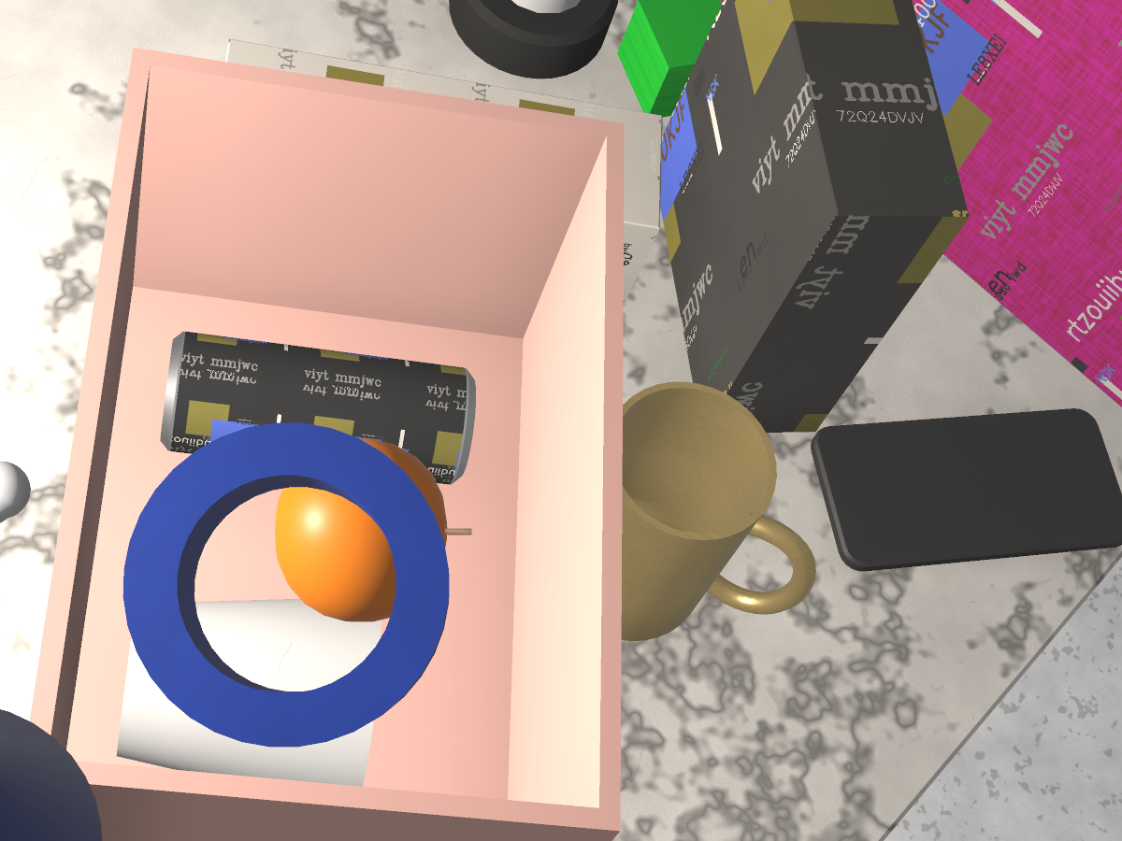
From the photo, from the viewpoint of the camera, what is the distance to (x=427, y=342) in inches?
37.85

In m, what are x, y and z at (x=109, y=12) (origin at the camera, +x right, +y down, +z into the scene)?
(-0.226, -0.204, 1.014)

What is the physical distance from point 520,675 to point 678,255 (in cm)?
24.6

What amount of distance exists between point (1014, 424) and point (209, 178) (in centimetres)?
41.6

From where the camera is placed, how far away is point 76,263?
3.092 ft

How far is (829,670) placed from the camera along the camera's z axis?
0.931 metres

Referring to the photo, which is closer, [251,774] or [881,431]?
[251,774]

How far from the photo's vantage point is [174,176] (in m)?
0.862

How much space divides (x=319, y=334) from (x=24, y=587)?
0.183 meters

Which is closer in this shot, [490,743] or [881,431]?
[490,743]

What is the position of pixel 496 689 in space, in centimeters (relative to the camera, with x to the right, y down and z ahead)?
(-2.8, 11.8, 88.7)

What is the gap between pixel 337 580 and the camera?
2.498 ft

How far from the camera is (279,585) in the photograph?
887 millimetres

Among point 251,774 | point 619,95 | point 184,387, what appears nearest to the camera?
point 251,774

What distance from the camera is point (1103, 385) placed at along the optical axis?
4.464 feet

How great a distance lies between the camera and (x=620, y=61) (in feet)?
3.519

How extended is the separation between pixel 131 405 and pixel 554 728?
0.859ft
